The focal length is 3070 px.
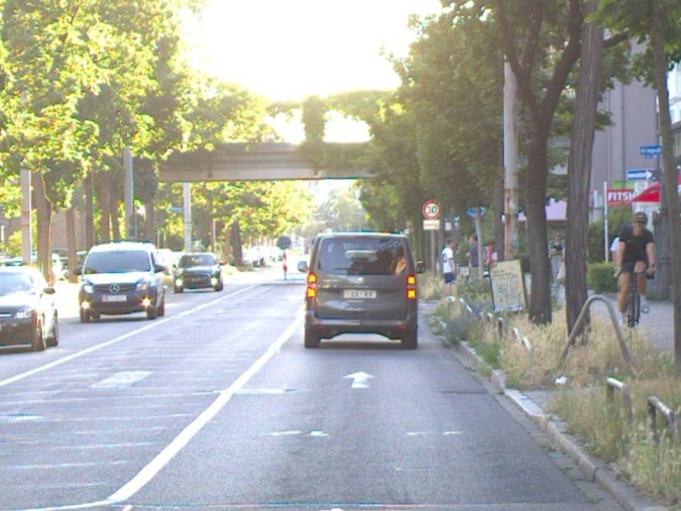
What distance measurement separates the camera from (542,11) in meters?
48.2

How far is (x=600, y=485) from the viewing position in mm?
19469

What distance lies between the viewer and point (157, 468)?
70.7 ft

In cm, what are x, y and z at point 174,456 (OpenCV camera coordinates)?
(-121, 147, 2253)

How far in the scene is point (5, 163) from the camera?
231ft

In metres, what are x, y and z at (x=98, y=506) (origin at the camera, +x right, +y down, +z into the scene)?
(-1.43, 1.48, 18.14)

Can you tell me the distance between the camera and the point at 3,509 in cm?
1808

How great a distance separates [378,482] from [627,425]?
3.01 m

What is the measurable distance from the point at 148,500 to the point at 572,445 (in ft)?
19.0

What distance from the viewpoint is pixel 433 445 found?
77.6 feet

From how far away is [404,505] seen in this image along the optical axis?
18.1 meters

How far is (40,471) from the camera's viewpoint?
21392 mm

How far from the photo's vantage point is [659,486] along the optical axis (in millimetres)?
18770

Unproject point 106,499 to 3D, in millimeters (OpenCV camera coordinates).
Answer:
(-1415, 1472, 18582)
